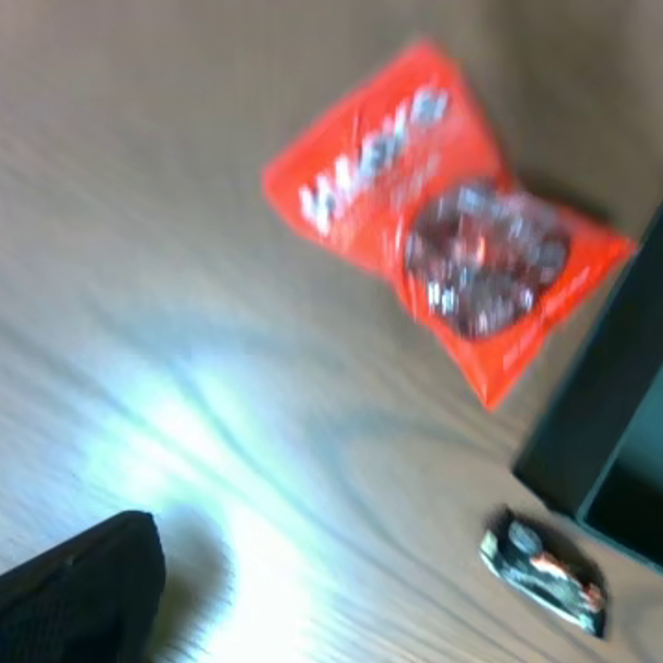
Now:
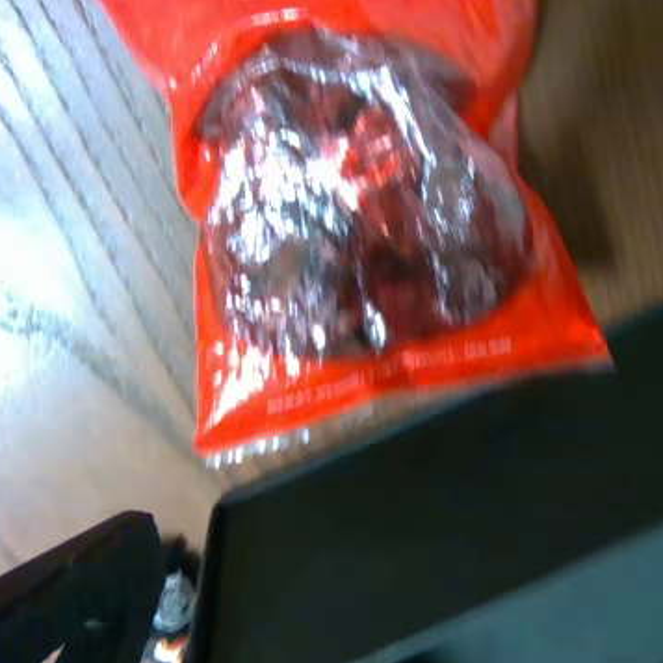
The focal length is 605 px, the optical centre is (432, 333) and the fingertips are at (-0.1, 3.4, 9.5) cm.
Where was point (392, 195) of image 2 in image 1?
[493, 243]
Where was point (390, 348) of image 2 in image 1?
[536, 304]
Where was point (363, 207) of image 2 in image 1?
[484, 256]
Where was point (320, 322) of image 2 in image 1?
[500, 313]
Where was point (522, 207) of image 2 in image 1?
[551, 210]
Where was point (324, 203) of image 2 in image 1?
[468, 266]
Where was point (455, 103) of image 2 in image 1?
[492, 192]
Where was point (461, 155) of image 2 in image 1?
[509, 207]
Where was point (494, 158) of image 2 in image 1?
[521, 199]
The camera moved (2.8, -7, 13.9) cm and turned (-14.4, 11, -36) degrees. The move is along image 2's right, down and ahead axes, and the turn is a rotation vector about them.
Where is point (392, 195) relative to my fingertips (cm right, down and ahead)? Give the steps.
Match in image 1: (493, 243)
Lens distortion: small
Without the rotation = (493, 243) rotated by (14.4, -11, 36) degrees = (476, 111)
Shift in x = 476 - 392 = 84 px
Pixels from centre = 476 - 432 = 44 px
Depth = (focal length × move right - pixels from centre × move ahead) / shift = (605 × 2.8 - 44 × 13.9) / 84 = (1694 - 611.6) / 84 = 1082.4 / 84 = 12.9 cm
Right of the camera = (x - centre x) × depth / focal length = (392 - 432) × 12.9 / 605 = -0.9 cm
Down from the camera = (y - centre y) × depth / focal length = (195 - 333) × 12.9 / 605 = -2.9 cm
From the fingertips = (right, down, depth) - fingertips = (-0.9, -2.9, 12.9) - (-0.1, 3.4, 9.5) = (-0.8, -6.3, 3.4) cm
Between the fingers? no
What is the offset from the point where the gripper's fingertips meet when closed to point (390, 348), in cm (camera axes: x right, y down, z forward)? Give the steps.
Match in image 1: (536, 304)
Lens distortion: small
Without the rotation = (536, 304) rotated by (14.4, -11, 36) degrees = (471, 191)
Shift in y = 191 - 348 = -157 px
Pixels from centre = 191 - 333 = -142 px
Depth = (focal length × move down - pixels from centre × move ahead) / shift = (605 × (-7) - (-142) × 13.9) / (-157) = (-4235 - (-1973.8)) / (-157) = -2261.2 / (-157) = 14.4 cm
Right of the camera = (x - centre x) × depth / focal length = (390 - 432) × 14.4 / 605 = -1.0 cm
Down from the camera = (y - centre y) × depth / focal length = (348 - 333) × 14.4 / 605 = 0.4 cm
From the fingertips = (right, down, depth) - fingertips = (-1.0, 0.4, 14.4) - (-0.1, 3.4, 9.5) = (-0.9, -3.0, 4.9) cm
Between the fingers? no
